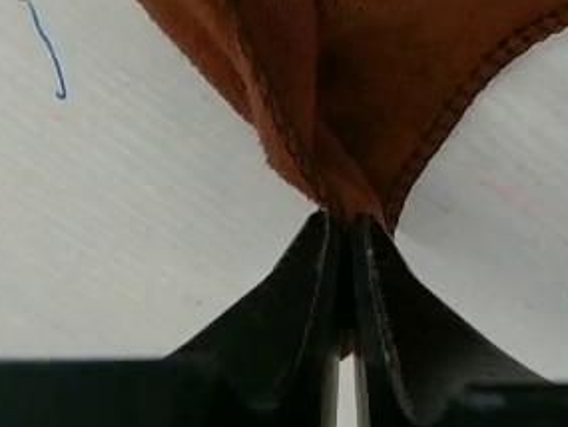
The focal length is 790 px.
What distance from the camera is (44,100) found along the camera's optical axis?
179 mm

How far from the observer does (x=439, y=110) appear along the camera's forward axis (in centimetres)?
16.2

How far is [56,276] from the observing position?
0.209 metres

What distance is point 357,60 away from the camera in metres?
0.153

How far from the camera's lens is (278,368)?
78 millimetres

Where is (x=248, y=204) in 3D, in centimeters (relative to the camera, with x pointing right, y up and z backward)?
(-0.8, 0.2, -18.7)

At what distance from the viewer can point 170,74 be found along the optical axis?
0.560ft

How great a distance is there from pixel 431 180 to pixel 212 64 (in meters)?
0.058

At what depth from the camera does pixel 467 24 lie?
0.472ft

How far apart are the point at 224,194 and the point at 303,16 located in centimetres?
6.4

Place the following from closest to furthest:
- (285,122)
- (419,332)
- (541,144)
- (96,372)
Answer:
(96,372), (419,332), (285,122), (541,144)

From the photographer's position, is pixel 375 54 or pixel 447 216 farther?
pixel 447 216

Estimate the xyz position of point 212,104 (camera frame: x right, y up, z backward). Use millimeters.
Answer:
(-16, 24, -173)

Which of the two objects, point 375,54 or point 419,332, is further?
point 375,54

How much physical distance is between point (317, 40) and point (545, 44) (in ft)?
0.155

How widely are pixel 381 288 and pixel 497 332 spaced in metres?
0.107

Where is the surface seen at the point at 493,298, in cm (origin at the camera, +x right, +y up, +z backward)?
(5.2, -2.1, -19.2)

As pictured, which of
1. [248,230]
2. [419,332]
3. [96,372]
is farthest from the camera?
[248,230]

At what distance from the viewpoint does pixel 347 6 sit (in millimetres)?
136

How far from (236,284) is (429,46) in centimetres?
8.2

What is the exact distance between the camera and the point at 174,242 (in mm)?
197

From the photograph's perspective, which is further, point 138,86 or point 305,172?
point 138,86

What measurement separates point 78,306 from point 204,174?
56 millimetres
